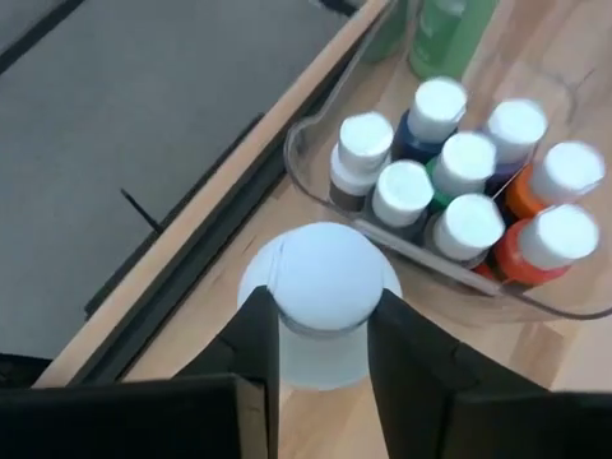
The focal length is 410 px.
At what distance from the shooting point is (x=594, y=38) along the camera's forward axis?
36.1cm

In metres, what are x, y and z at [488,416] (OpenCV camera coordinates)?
(0.024, 0.025, 0.054)

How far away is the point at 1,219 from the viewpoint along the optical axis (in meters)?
1.19

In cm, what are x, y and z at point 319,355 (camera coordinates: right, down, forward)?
(0.4, 3.4, 11.0)

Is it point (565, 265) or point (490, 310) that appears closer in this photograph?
point (565, 265)

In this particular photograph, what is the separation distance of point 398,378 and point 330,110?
0.909 ft

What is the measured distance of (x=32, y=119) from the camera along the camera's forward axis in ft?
4.32

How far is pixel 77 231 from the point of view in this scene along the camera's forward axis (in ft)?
3.85

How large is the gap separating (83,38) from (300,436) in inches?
64.45

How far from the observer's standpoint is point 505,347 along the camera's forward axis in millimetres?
267

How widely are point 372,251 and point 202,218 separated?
0.21 meters

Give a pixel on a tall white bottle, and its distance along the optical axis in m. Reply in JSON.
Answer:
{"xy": [318, 268], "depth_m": 0.099}

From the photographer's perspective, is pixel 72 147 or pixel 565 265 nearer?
pixel 565 265

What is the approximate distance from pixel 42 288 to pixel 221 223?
1.06 metres

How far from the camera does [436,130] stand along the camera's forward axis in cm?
21.4

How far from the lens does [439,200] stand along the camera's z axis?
20.6 cm

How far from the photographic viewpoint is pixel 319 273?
0.320 feet

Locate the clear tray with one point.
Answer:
[585, 300]
